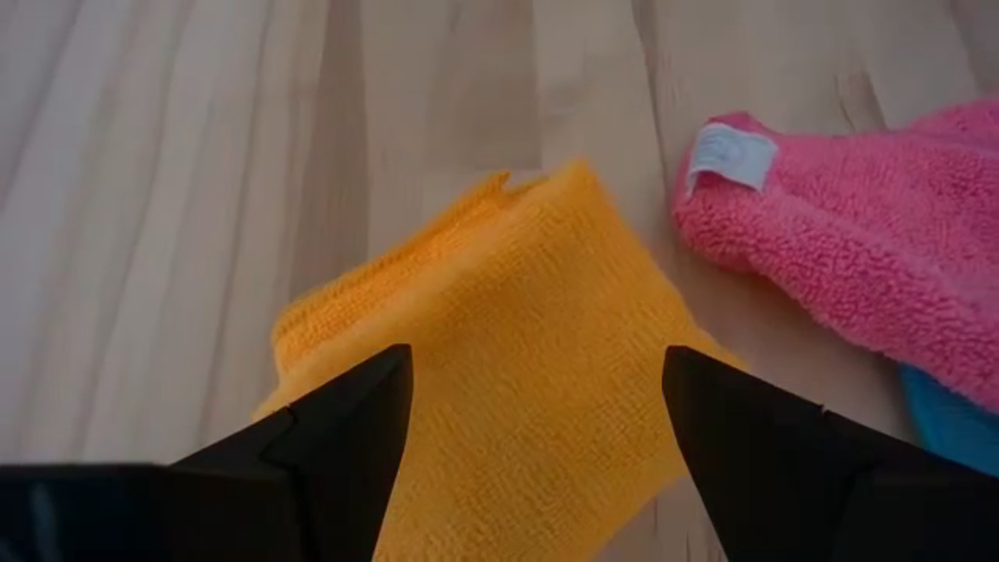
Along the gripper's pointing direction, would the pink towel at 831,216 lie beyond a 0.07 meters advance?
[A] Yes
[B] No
B
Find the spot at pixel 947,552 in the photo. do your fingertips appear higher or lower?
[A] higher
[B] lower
A
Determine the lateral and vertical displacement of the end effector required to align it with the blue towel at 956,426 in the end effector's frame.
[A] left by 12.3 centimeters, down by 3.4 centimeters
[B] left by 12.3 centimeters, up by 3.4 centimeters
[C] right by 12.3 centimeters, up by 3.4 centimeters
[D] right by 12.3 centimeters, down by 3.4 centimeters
D
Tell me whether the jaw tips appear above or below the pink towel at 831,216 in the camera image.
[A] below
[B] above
A
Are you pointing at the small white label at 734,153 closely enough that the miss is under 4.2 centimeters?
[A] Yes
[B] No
B
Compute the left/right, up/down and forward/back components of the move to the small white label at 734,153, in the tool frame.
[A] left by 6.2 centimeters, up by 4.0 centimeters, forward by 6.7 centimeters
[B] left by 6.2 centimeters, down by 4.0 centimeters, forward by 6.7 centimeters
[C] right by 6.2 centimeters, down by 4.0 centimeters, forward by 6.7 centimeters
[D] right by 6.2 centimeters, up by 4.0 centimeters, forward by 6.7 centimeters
D
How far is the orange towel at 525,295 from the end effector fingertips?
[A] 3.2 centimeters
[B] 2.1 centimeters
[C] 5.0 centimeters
B
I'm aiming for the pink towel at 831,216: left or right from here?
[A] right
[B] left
A
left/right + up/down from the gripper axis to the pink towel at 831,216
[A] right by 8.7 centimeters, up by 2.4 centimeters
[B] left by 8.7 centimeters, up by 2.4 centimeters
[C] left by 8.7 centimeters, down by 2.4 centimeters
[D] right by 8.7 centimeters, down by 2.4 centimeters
A
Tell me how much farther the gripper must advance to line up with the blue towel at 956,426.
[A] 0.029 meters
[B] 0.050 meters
A
